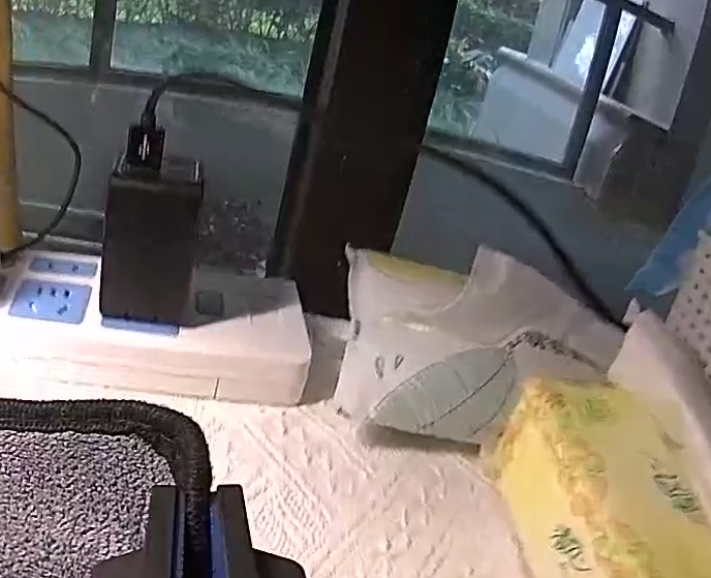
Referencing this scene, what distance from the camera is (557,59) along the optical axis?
83.32 inches

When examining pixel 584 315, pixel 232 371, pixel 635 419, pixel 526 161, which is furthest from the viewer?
pixel 526 161

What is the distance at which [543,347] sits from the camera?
0.949ft

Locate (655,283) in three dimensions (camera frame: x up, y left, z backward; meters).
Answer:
(0.006, -0.180, -0.349)

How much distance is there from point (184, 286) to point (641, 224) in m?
2.048

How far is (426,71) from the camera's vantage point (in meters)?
0.377

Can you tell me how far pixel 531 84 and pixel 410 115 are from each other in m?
2.073

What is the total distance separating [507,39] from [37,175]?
89.70 inches

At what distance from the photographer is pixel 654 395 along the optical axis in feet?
0.661

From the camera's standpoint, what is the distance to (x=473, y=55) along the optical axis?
91.11 inches

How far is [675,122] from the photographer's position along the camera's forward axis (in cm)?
184.3

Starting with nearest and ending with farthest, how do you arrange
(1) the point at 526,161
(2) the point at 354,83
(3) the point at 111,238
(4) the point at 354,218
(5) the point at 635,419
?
(5) the point at 635,419
(3) the point at 111,238
(2) the point at 354,83
(4) the point at 354,218
(1) the point at 526,161

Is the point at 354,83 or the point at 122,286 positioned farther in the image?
the point at 354,83

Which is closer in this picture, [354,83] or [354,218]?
[354,83]

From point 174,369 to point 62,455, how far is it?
0.426 ft

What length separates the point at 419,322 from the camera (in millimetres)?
301

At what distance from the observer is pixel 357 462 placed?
266 millimetres

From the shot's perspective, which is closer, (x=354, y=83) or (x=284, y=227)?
(x=354, y=83)

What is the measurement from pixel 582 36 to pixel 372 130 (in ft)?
6.454

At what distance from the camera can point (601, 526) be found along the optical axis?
0.169m

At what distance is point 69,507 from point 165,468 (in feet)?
0.077

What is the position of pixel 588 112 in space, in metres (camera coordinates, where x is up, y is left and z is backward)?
(0.588, -0.810, -2.003)

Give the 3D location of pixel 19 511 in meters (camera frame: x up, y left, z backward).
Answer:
(-0.049, 0.072, -0.119)
